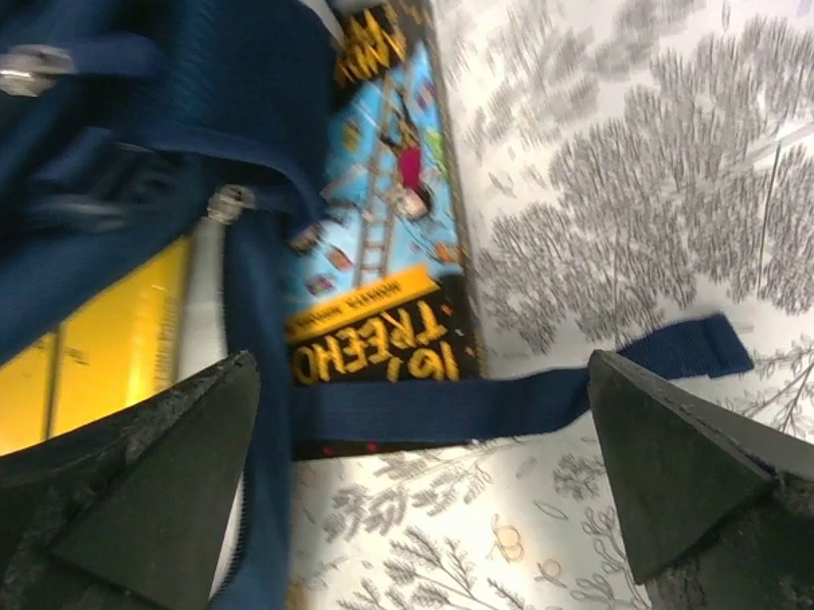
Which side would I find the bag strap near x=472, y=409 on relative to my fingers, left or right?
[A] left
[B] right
[B]
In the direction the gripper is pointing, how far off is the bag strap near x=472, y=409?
1.0 inches.
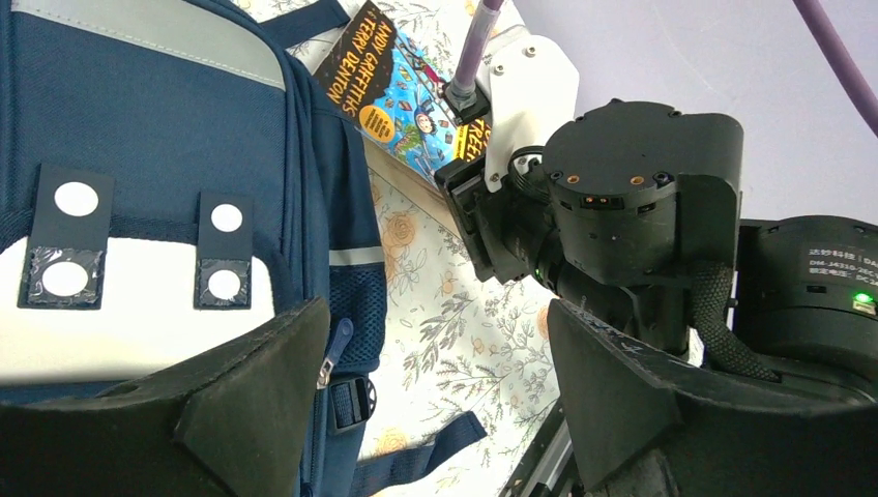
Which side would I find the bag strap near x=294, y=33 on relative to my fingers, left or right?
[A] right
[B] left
[B]
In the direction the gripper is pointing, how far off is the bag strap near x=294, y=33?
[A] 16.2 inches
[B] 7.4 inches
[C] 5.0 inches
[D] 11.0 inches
[D]
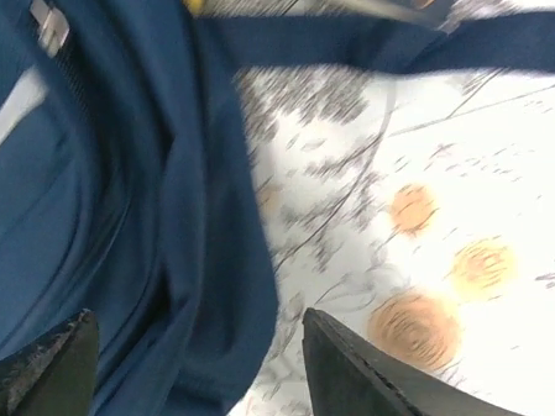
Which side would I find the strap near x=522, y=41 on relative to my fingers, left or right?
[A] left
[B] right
[B]
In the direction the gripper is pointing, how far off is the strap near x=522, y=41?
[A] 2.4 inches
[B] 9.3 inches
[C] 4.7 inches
[C]
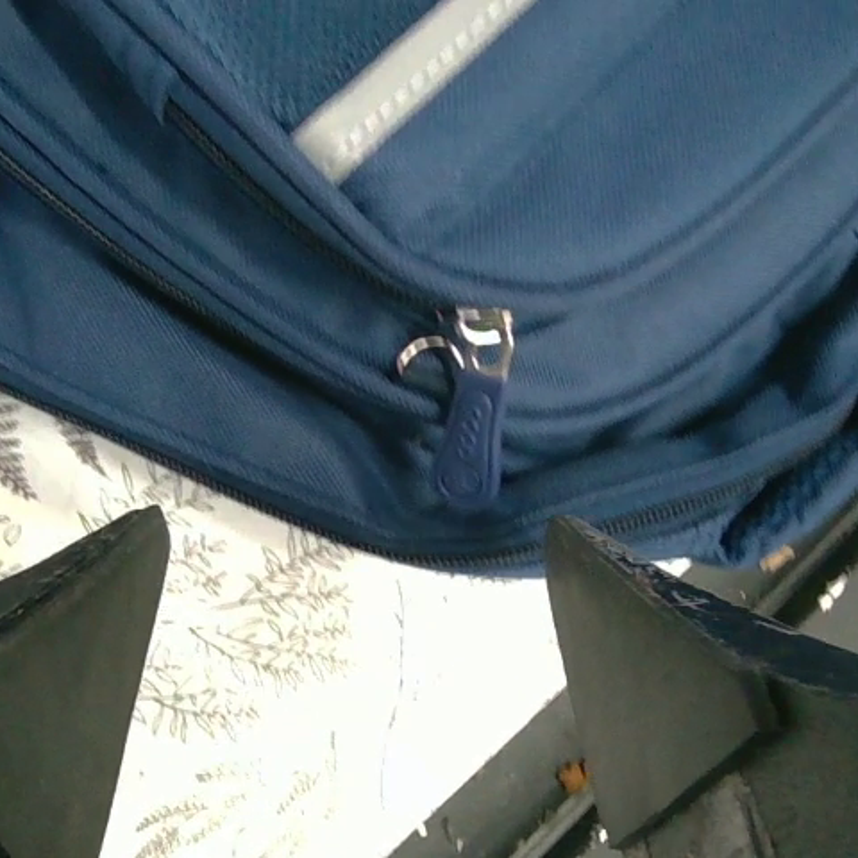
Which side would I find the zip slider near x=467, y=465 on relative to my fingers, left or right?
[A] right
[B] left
[A]
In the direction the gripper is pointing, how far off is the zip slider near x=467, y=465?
0.4 inches.
